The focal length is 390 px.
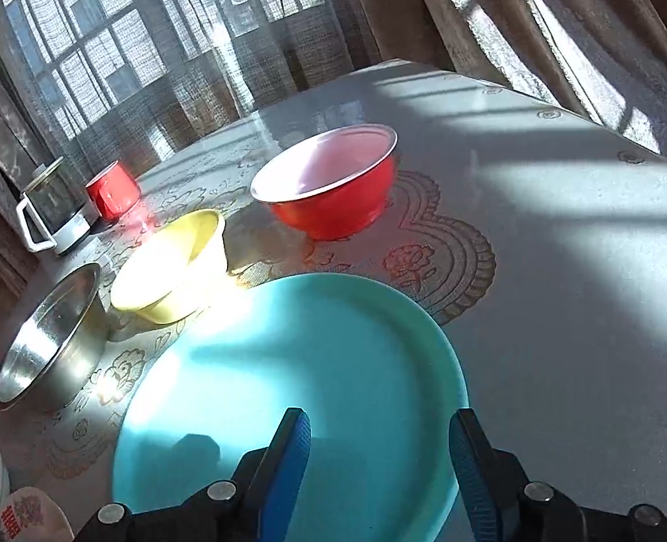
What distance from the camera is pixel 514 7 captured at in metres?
0.658

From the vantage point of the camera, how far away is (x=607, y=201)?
21.6cm

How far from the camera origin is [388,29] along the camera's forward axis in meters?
0.842

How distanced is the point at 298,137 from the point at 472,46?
531mm

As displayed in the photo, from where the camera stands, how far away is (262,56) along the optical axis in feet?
3.156

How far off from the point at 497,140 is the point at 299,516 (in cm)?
34.3

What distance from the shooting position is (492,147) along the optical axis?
1.046 feet

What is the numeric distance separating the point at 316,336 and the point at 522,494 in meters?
0.160

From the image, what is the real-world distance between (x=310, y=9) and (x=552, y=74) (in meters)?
0.661

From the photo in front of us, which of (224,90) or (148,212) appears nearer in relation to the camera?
(148,212)

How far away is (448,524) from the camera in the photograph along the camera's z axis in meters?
0.118

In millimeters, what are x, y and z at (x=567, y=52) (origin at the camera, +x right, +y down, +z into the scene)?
(548, -567, 707)

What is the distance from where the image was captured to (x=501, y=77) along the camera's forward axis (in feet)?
2.458

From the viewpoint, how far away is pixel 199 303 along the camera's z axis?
0.940ft

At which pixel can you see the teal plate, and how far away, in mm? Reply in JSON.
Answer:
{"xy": [346, 368], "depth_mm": 193}

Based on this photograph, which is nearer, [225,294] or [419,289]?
[419,289]

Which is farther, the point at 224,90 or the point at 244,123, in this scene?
the point at 224,90

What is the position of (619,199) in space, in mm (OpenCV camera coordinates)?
(197, -57, 213)
